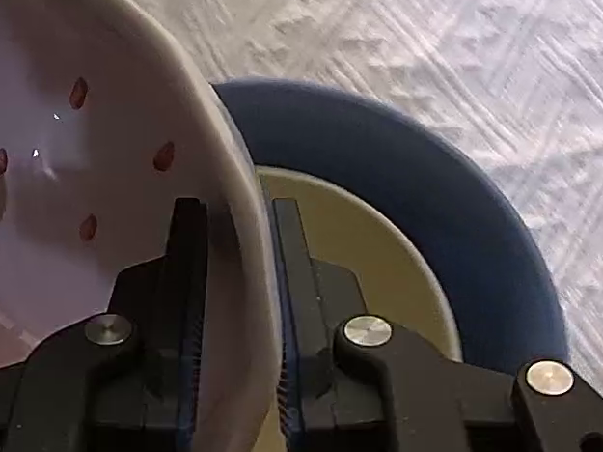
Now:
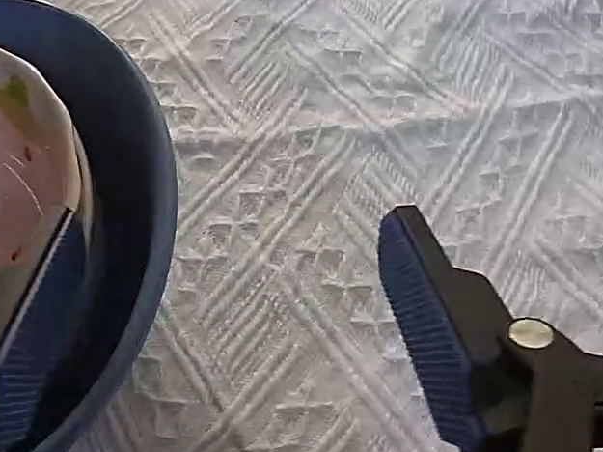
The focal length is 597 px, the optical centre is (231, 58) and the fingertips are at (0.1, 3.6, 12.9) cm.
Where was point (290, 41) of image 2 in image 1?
[544, 37]
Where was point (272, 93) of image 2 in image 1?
[537, 104]
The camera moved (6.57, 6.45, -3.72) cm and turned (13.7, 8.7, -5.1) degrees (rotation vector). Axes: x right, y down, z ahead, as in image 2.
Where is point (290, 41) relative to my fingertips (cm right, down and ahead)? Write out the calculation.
Match in image 1: (544, 37)
Lens distortion: large, but it has little effect on this depth
Corrected for the turn = (544, 37) rotated by (-13.7, -8.7, 5.1) degrees = (436, 201)
Shift in y = 201 − 41 = 160 px
Pixels from centre = 201 − 58 = 143 px
Depth = (focal length × move down − pixels from centre × move ahead) ÷ shift = (597 × 6.45 − 143 × (-3.72)) ÷ 160 = (3850.65 − (-531.96)) ÷ 160 = 4382.61 ÷ 160 = 27.4 cm
Right of the camera = (x − centre x) × depth ÷ focal length = (290 − 231) × 27.4 ÷ 597 = 2.7 cm
Down from the camera = (y − centre y) × depth ÷ focal length = (41 − 58) × 27.4 ÷ 597 = -0.8 cm
Offset = (right, down, depth) − fingertips = (2.7, -0.8, 27.4) − (0.1, 3.6, 12.9) = (2.6, -4.4, 14.5) cm
Would closing now pinch that exact spot? no
